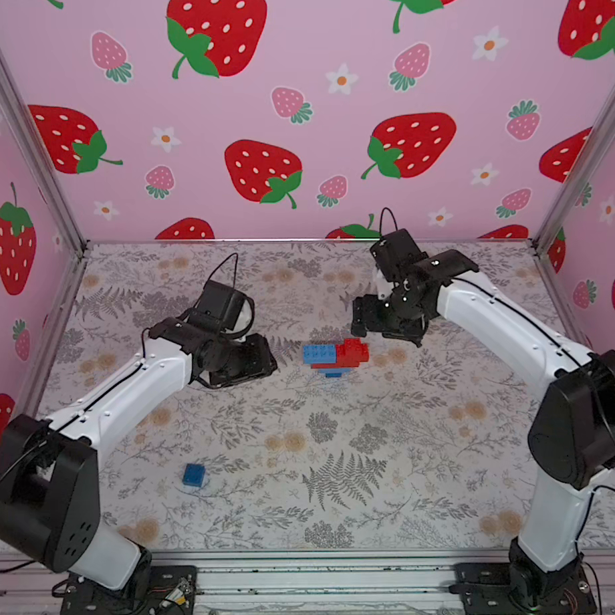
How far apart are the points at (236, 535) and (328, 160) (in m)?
0.777
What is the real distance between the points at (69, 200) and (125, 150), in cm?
21.3
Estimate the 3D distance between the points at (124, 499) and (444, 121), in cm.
95.9
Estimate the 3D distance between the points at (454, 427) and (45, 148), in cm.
102.0
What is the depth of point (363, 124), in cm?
103.0
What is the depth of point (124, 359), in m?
1.021
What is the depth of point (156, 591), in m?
0.748
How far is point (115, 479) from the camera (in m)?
0.868
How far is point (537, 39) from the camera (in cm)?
90.1
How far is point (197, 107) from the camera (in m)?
0.985
